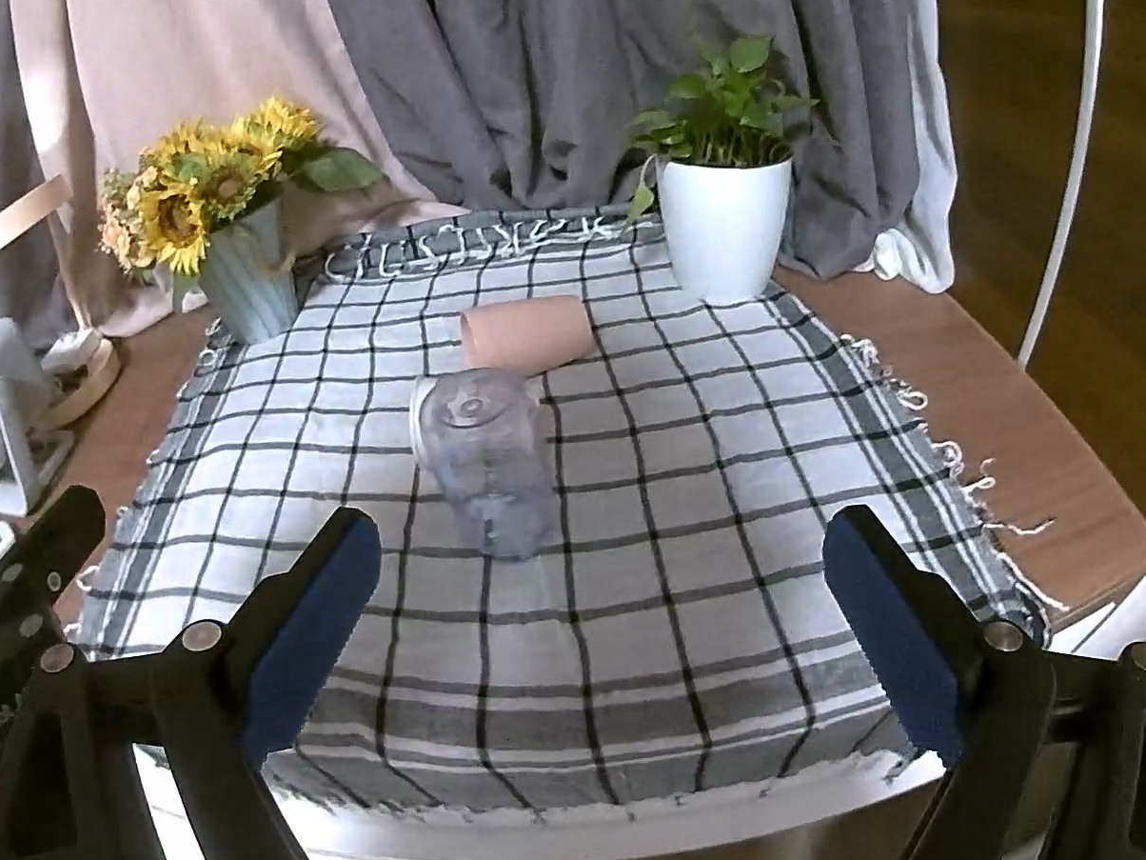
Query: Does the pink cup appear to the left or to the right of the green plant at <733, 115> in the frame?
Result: Left
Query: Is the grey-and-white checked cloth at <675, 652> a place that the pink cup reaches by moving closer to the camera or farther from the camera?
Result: Closer
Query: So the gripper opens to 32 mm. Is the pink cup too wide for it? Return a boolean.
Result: True
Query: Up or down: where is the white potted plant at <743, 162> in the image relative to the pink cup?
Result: Up
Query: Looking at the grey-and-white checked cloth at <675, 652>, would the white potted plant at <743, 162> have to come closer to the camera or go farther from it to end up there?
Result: Closer
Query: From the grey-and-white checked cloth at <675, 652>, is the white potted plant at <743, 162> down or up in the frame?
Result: Up
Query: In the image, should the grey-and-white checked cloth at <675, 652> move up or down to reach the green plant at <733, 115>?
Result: Up
